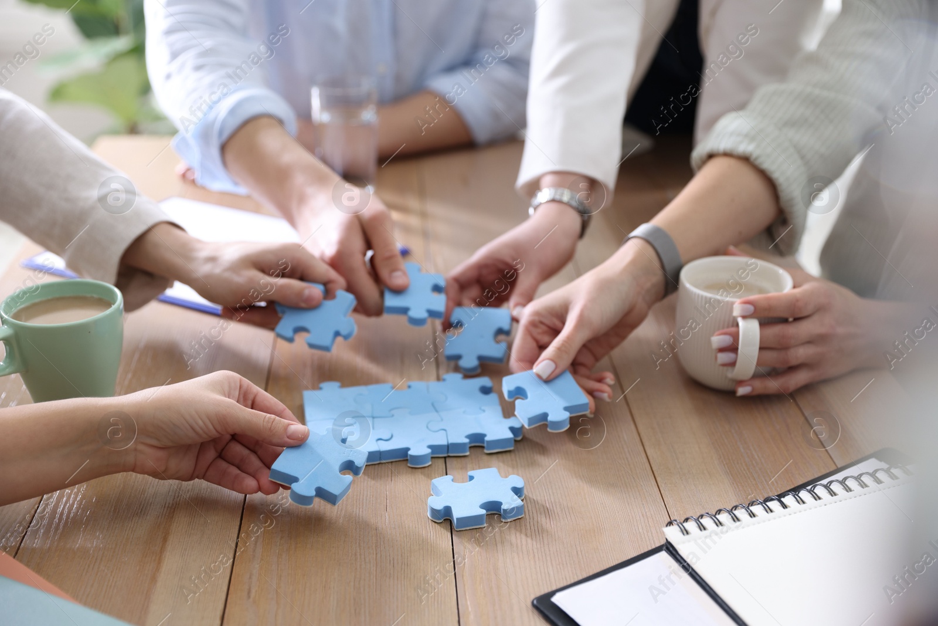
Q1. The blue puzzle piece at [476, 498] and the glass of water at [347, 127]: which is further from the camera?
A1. the glass of water

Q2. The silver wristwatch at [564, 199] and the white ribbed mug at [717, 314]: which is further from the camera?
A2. the silver wristwatch

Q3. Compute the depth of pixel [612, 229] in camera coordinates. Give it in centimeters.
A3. about 109.1 cm

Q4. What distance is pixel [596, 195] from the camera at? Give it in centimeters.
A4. about 103.8 cm

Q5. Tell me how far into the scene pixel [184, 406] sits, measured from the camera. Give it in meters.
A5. about 0.712 m

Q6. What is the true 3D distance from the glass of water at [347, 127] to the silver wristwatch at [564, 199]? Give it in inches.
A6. about 10.7 in

